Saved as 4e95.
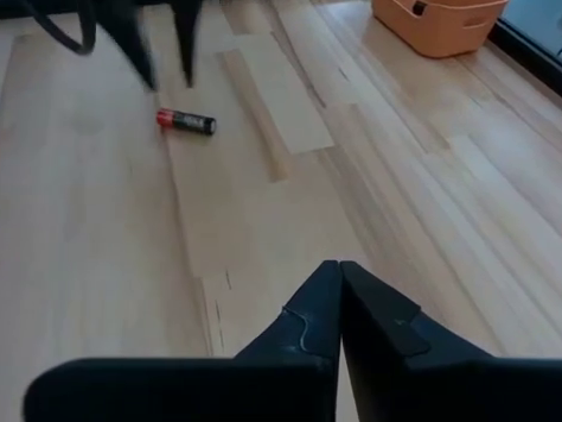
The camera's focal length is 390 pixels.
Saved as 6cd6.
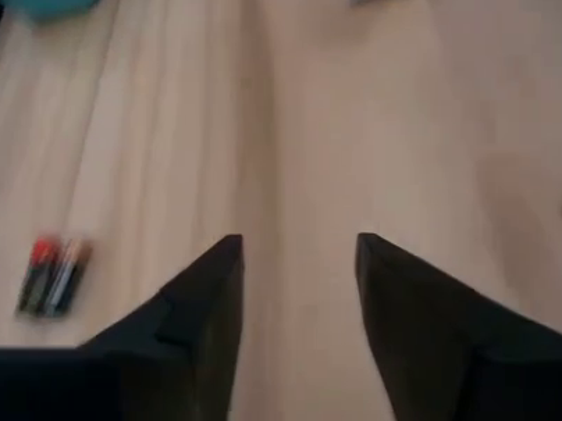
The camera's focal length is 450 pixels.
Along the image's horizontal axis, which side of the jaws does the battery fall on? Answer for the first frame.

left

